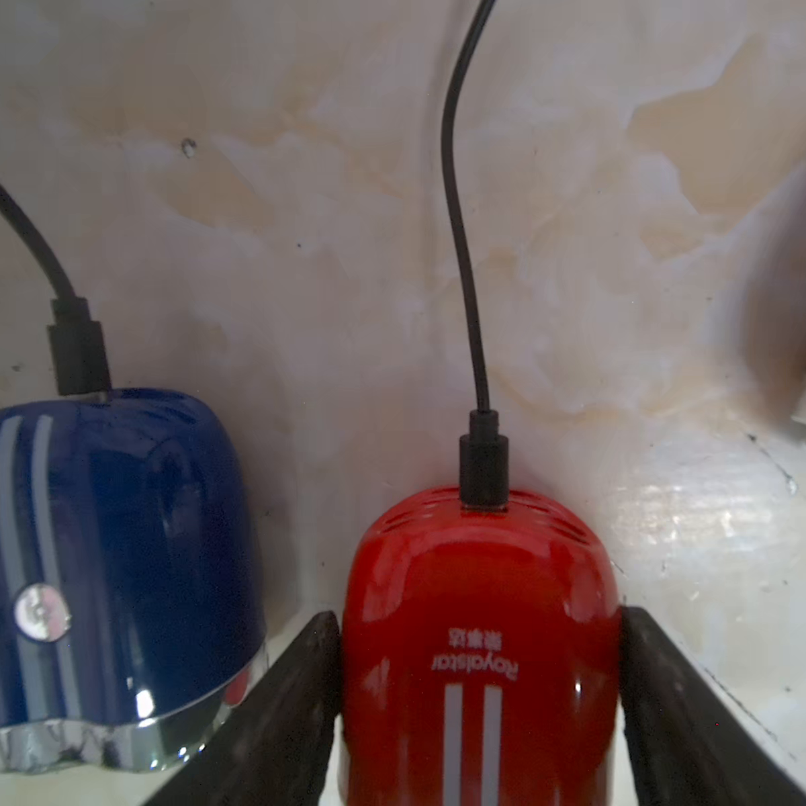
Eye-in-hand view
**Question:** In the wrist cam, what up/down offset separates the end effector's pointing axis from the red shaver at x=479, y=612? (Unit: m)
**Answer:** up 0.022 m

